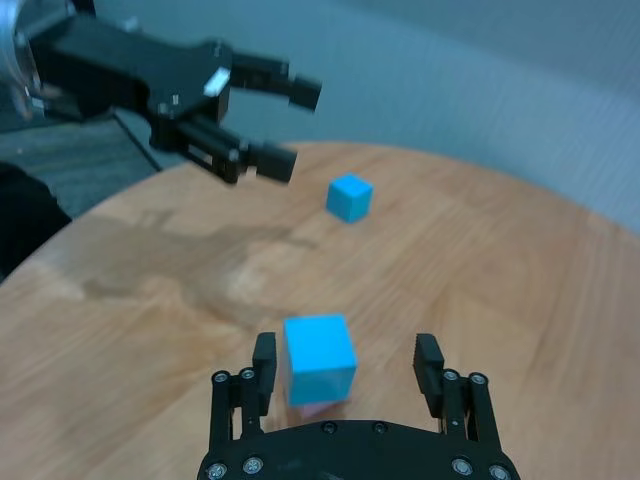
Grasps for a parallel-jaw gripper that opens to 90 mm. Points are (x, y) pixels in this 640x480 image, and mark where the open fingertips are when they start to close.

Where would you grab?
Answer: [[306, 208], [378, 197]]

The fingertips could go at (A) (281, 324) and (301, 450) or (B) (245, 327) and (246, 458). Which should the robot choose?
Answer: A

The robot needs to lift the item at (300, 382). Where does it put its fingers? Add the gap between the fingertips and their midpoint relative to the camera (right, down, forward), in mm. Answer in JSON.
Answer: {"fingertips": [[260, 382], [361, 372]], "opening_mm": 53, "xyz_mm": [-4, 70, 204]}

